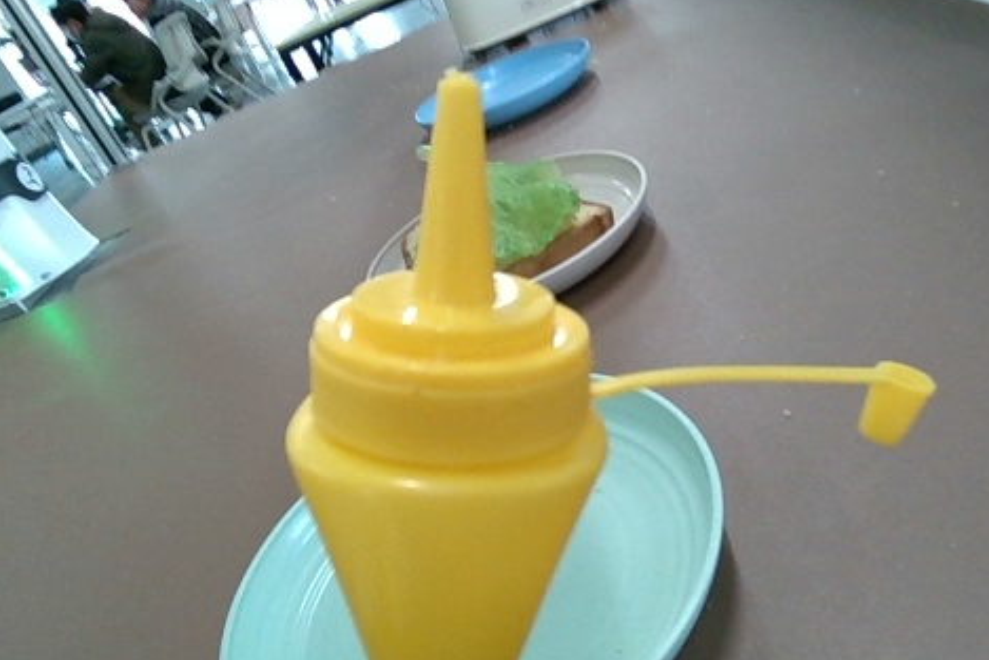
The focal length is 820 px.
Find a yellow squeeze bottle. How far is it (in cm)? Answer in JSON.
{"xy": [445, 437], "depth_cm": 9.3}
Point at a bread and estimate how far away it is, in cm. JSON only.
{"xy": [591, 220], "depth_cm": 50.4}
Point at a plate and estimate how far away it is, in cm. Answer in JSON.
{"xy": [623, 602], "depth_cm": 27.6}
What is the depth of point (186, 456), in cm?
50.3
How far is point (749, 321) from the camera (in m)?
0.390
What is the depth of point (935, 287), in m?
0.357
